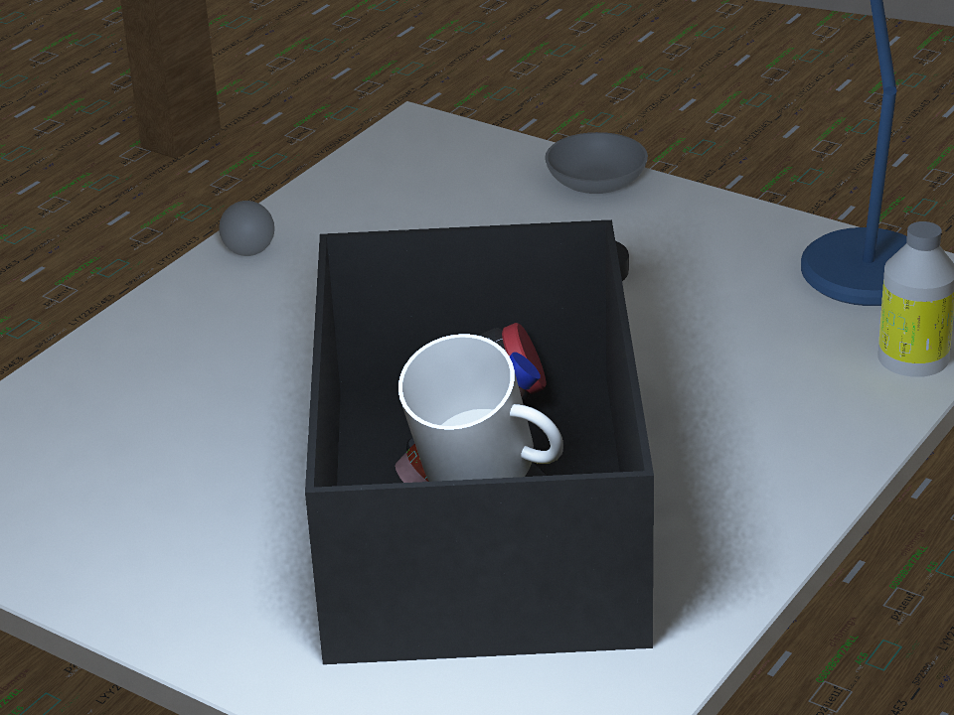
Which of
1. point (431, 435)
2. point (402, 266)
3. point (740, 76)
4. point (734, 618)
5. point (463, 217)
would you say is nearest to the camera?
point (431, 435)

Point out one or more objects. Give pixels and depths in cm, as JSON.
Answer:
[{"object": "ball", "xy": [246, 227], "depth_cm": 221.0}, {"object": "mug", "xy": [466, 395], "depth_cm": 172.8}]

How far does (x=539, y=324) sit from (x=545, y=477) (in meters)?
0.383

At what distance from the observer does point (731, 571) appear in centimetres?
179.7

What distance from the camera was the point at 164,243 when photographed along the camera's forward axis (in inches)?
162.98

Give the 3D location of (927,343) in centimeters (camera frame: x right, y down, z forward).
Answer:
(41.2, -1.3, 199.9)

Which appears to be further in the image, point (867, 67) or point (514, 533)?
point (867, 67)

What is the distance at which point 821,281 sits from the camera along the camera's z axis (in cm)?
213.5

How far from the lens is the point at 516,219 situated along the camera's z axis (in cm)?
228.8

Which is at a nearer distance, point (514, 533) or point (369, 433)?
point (514, 533)

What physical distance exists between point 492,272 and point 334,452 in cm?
22.0

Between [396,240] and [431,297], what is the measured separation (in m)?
0.068

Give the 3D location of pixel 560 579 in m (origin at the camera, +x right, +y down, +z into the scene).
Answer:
(0.065, 0.171, 1.680)

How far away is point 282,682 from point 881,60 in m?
0.806

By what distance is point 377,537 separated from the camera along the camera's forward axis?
165.2 cm

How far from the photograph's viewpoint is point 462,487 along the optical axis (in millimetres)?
1628

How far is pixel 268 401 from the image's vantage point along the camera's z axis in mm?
2027

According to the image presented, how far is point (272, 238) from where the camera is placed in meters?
2.275
